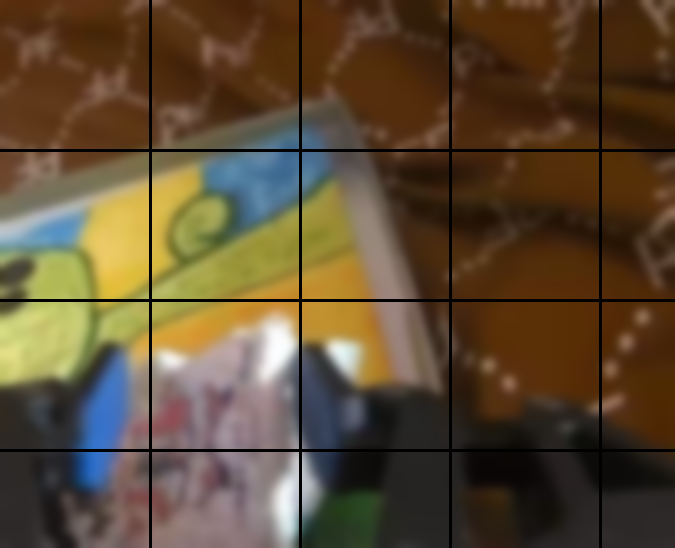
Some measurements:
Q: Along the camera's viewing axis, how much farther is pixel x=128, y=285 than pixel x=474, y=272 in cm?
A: around 7.6 centimeters
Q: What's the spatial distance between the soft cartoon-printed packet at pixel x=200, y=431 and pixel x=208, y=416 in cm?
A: around 0.4 centimeters
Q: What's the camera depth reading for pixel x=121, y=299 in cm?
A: around 32.7 centimeters
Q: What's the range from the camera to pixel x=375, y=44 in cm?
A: around 39.6 centimeters
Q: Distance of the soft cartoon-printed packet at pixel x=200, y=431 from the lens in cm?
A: around 16.4 centimeters
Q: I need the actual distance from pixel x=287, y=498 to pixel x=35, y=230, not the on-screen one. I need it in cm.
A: around 28.6 centimeters
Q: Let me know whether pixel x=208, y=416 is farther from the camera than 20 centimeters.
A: no
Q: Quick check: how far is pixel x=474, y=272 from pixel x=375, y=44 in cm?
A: around 19.3 centimeters
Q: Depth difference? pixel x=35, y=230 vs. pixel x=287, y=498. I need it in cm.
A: around 22.7 centimeters
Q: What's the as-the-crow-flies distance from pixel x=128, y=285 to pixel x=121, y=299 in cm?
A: around 0.8 centimeters
